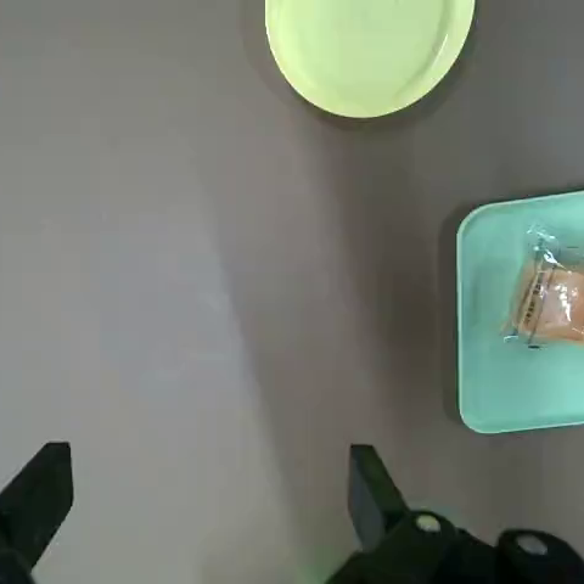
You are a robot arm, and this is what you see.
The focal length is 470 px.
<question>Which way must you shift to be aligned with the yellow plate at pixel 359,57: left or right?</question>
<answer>right</answer>
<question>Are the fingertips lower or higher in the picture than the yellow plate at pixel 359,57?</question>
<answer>lower</answer>
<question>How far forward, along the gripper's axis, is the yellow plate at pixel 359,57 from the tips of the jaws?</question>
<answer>32.4cm</answer>
